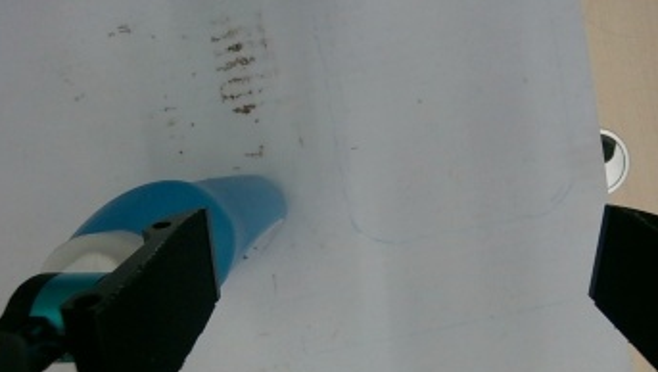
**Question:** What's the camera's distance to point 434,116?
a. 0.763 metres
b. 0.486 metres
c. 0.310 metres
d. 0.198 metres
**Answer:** c

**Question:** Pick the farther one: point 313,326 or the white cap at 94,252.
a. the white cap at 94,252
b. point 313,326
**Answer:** b

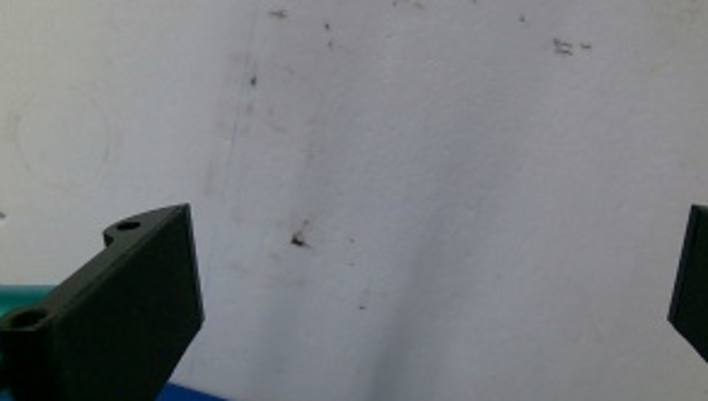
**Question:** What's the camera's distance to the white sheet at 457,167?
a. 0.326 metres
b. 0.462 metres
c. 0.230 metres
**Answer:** c

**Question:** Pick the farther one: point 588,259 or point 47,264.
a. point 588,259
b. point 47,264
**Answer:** b

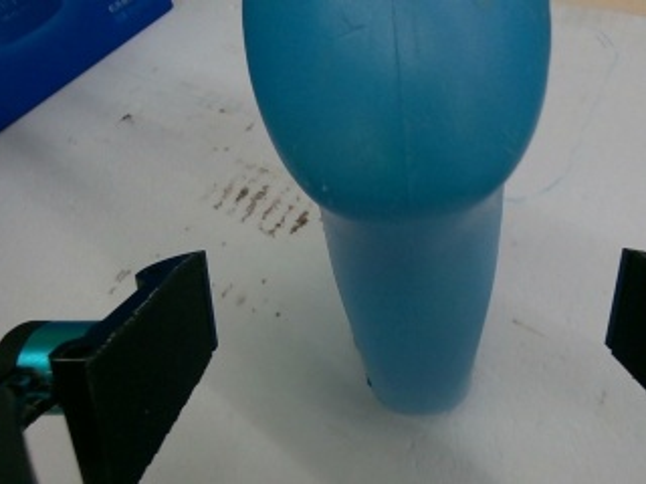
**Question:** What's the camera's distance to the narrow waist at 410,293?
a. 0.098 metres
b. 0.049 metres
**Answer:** a

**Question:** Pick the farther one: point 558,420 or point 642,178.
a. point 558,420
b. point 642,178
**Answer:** b

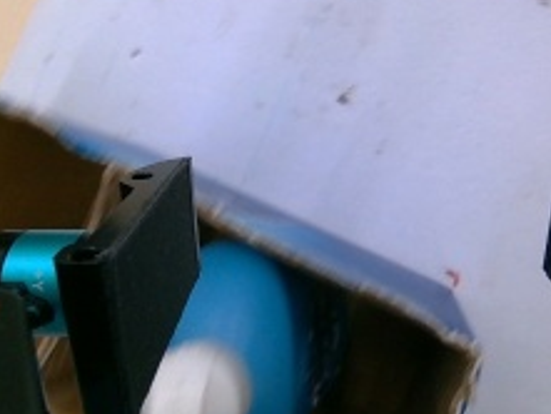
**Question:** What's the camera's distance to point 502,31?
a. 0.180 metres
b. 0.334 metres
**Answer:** b

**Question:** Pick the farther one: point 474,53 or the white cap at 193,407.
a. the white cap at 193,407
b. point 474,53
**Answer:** b

